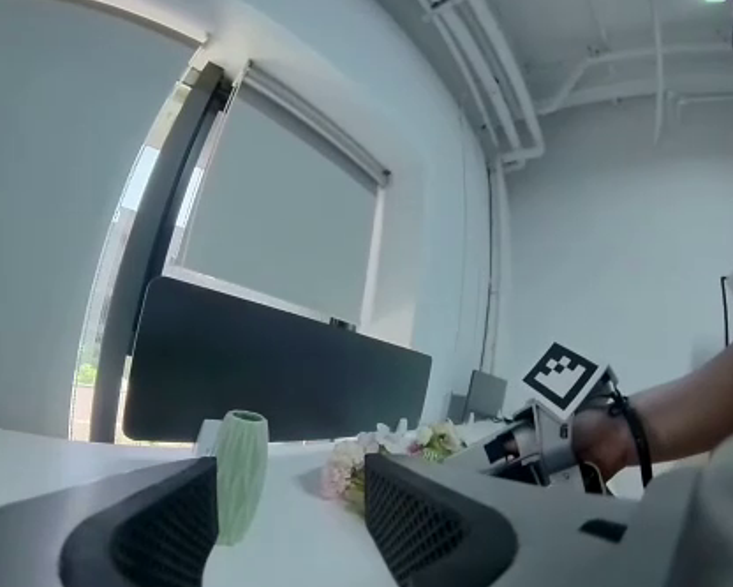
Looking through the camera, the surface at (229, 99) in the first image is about 63 cm away.
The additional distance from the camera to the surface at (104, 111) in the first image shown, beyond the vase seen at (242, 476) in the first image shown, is 17 cm.
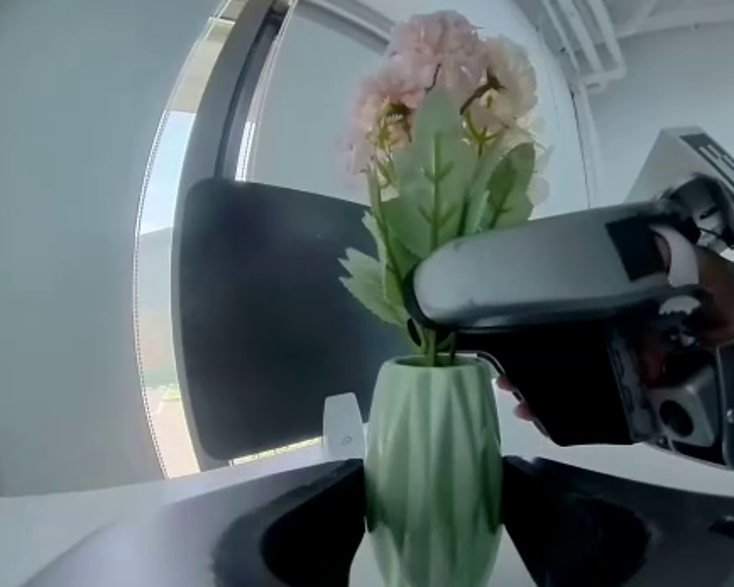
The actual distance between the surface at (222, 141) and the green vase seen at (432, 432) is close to 61 cm.
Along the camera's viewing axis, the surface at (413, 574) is 5 cm out.
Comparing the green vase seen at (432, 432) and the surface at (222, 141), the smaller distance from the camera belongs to the green vase seen at (432, 432).
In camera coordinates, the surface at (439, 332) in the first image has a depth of 112 cm.
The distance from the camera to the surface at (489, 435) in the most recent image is 6 cm.
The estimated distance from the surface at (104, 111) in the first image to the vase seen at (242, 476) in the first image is 71 cm.
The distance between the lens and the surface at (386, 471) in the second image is 6 cm.
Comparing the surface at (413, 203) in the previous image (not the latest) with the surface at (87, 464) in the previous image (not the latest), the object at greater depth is the surface at (413, 203) in the previous image (not the latest).
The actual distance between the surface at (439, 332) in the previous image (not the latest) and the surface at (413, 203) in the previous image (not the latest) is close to 52 cm.
